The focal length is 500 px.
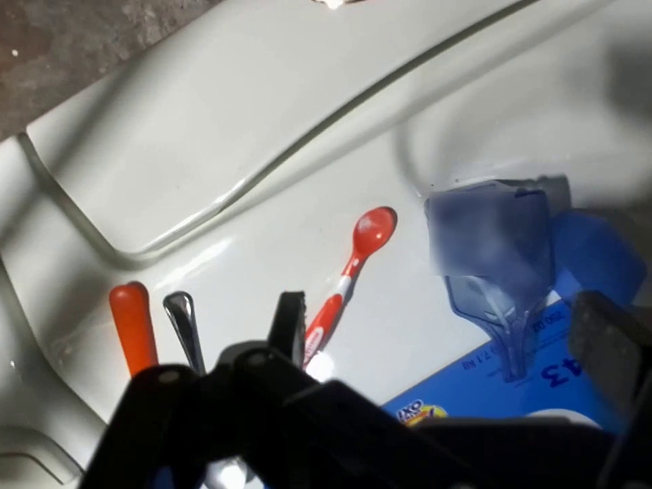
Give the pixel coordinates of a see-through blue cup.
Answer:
(492, 238)

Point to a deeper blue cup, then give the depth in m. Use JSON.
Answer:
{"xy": [599, 255], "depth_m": 0.308}

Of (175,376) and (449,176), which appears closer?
(175,376)

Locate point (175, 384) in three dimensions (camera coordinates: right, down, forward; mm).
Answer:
(-32, 30, 107)

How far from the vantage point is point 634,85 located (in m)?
0.320

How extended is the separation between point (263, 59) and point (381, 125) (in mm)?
94

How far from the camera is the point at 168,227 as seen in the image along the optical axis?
14.34 inches

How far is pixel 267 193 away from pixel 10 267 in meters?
0.206

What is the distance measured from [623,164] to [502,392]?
0.181 m

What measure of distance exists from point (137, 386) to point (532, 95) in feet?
1.004

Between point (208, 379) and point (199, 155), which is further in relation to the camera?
point (199, 155)

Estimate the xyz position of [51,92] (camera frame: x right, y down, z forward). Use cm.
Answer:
(-65.2, -36.2, 122.0)

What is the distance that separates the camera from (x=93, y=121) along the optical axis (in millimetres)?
381

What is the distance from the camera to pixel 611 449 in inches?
3.13

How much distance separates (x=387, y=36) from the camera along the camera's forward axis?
0.327 metres

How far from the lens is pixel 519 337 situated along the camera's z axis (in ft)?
1.077

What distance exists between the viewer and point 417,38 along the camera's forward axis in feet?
1.063

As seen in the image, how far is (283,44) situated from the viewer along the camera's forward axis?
1.125 ft

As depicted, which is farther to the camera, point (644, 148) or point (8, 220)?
point (8, 220)
